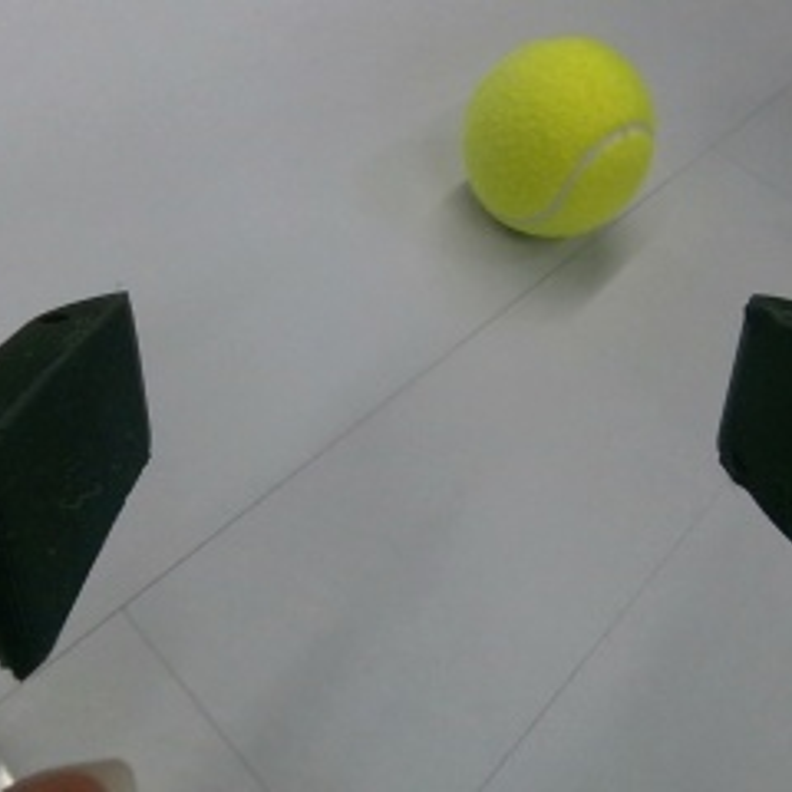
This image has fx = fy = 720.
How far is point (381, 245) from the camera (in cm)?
25.7
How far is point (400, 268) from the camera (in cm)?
25.1
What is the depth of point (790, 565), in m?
0.21
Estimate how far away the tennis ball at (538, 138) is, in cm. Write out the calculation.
Real size ≈ 6.3 cm
Opposite edges: (463, 138), (655, 138)
Size in the image = 655 - 463 = 192 px
Depth = focal length · real size / size in the image = 720 · 6.3 / 192 = 23.6 cm
